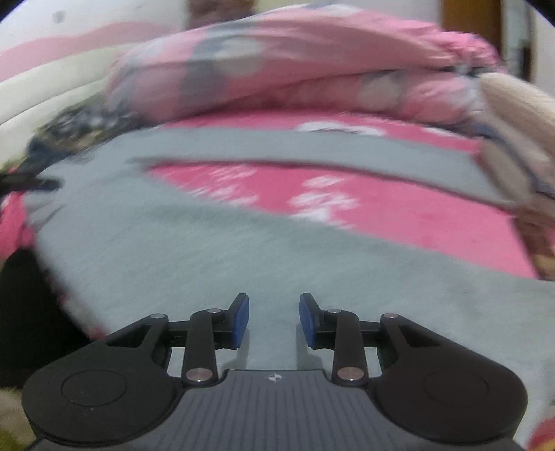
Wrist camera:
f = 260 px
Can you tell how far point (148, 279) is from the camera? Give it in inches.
Around 8.1 inches

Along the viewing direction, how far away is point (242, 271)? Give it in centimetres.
Around 21.3 centimetres

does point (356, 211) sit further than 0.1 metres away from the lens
Yep

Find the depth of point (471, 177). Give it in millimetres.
Around 368 millimetres

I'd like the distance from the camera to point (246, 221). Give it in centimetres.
Around 26.1 centimetres

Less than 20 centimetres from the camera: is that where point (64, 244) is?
Nope

